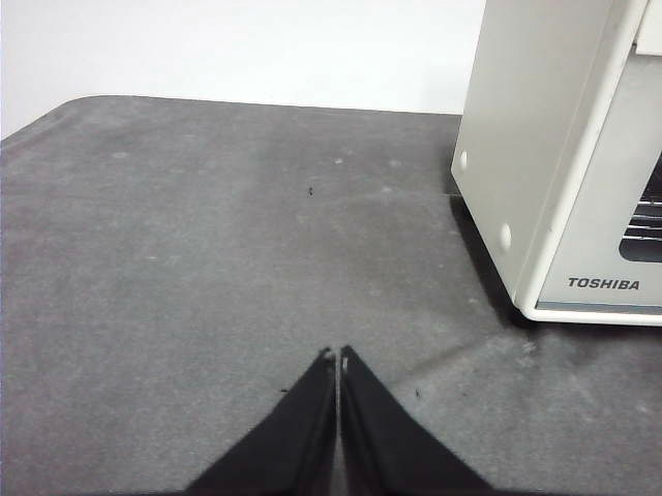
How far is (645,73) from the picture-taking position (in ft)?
0.656

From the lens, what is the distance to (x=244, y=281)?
0.337 m

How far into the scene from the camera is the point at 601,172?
22.7cm

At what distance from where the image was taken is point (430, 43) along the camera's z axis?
656mm

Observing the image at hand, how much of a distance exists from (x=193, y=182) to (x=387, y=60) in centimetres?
35.6

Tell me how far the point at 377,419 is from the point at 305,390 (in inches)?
0.73

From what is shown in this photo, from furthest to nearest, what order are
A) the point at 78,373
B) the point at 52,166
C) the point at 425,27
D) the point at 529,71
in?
the point at 425,27
the point at 52,166
the point at 529,71
the point at 78,373

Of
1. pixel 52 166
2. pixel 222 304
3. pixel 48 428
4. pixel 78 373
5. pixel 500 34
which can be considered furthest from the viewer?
pixel 52 166

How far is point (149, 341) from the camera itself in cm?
28.3

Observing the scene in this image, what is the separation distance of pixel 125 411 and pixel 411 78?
0.591 metres

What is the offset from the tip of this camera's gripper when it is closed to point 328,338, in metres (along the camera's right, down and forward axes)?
(-0.007, 0.027, 0.170)

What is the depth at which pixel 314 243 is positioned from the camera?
0.385 metres

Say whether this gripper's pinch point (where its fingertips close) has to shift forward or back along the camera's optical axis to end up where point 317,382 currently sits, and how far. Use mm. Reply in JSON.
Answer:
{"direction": "back", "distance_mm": 24}

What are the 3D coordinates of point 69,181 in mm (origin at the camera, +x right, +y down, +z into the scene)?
(-258, -65, 454)

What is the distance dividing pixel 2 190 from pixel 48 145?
0.367 feet

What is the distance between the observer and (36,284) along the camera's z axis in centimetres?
32.3

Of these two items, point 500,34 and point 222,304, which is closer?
point 222,304

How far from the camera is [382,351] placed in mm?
285

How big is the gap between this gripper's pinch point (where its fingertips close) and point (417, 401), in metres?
0.149

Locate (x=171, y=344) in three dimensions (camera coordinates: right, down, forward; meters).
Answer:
(-0.100, 0.058, 0.282)

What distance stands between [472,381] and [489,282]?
102mm

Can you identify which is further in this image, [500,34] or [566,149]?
[500,34]

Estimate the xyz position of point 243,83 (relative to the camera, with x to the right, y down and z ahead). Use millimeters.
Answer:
(-138, -241, 685)

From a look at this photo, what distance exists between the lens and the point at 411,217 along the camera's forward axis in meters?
0.428

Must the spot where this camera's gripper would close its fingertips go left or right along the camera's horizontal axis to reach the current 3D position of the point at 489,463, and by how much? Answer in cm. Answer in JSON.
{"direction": "right", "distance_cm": 7.2}

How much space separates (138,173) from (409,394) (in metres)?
0.361
